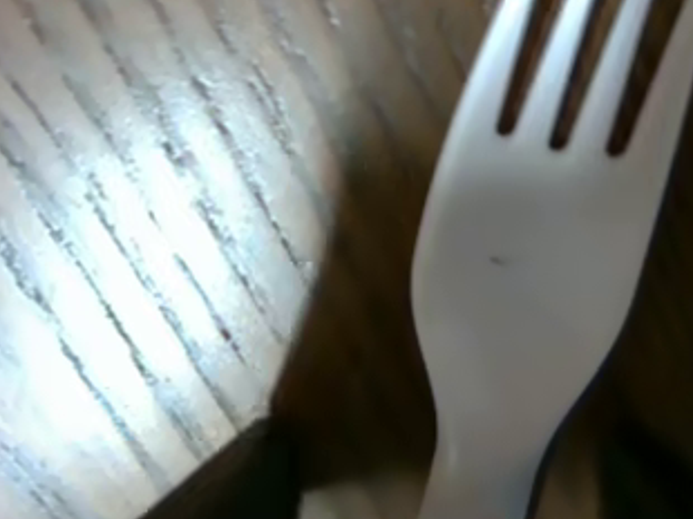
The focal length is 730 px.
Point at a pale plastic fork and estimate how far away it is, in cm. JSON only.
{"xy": [539, 211], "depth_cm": 8.5}
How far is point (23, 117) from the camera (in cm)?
8.2
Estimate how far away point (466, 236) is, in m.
0.086
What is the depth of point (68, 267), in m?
0.087
